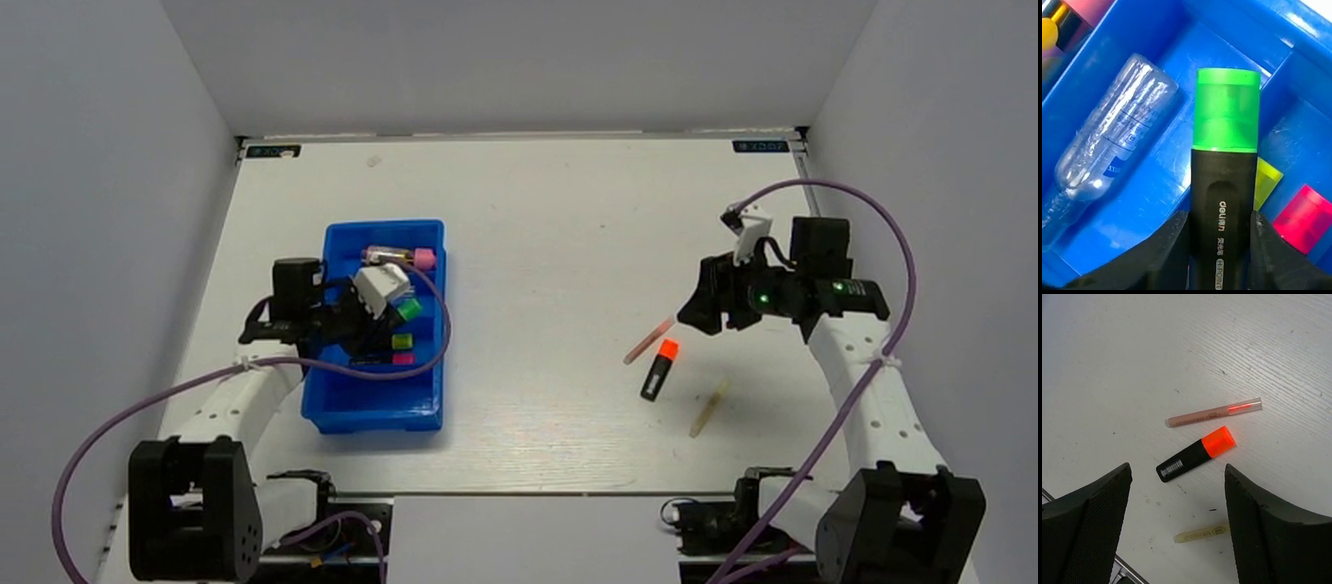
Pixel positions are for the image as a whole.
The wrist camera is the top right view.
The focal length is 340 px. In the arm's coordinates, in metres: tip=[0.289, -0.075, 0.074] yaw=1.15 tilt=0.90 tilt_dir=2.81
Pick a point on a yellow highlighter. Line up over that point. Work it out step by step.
Yellow highlighter: pixel (1265, 183)
Spot straight below the gripper: (1220, 220)
Error right in the image ≈ 0.019 m
Error up in the image ≈ 0.016 m
Image right, in the arm's axes = (cos(yaw), sin(yaw)) = (cos(1.15), sin(1.15)) = (0.408, 0.913)
Image up, in the arm's axes = (-sin(yaw), cos(yaw)) = (-0.913, 0.408)
Move = error right × image right + error up × image up = 0.019 × (0.408, 0.913) + 0.016 × (-0.913, 0.408) = (-0.007, 0.024) m
New position = tip + move = (0.289, -0.075) + (-0.007, 0.024) = (0.282, -0.051) m
Distance to move = √((-0.007)² + 0.024²) = 0.025 m
Lined up before moving (within 0.02 m)? 0.025 ≥ 0.02, so no
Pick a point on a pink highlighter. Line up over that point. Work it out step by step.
Pink highlighter: pixel (1306, 218)
Spot straight below the gripper: (1220, 220)
Error right in the image ≈ 0.041 m
Error up in the image ≈ -0.004 m
Image right, in the arm's axes = (cos(yaw), sin(yaw)) = (cos(1.15), sin(1.15)) = (0.408, 0.913)
Image up, in the arm's axes = (-sin(yaw), cos(yaw)) = (-0.913, 0.408)
Move = error right × image right + error up × image up = 0.041 × (0.408, 0.913) + (-0.004) × (-0.913, 0.408) = (0.020, 0.036) m
New position = tip + move = (0.289, -0.075) + (0.020, 0.036) = (0.309, -0.039) m
Distance to move = √(0.020² + 0.036²) = 0.041 m
Lined up before moving (within 0.02 m)? 0.041 ≥ 0.02, so no
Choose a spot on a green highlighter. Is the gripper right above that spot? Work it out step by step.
Green highlighter: pixel (1224, 196)
Spot straight below the gripper: (1220, 220)
Error right in the image ≈ 0.003 m
Error up in the image ≈ 0.010 m
Image right, in the arm's axes = (cos(yaw), sin(yaw)) = (cos(1.15), sin(1.15)) = (0.408, 0.913)
Image up, in the arm's axes = (-sin(yaw), cos(yaw)) = (-0.913, 0.408)
Move = error right × image right + error up × image up = 0.003 × (0.408, 0.913) + 0.010 × (-0.913, 0.408) = (-0.008, 0.007) m
New position = tip + move = (0.289, -0.075) + (-0.008, 0.007) = (0.281, -0.068) m
Distance to move = √((-0.008)² + 0.007²) = 0.011 m
Lined up (within 0.02 m)? 0.011 < 0.02, so yes
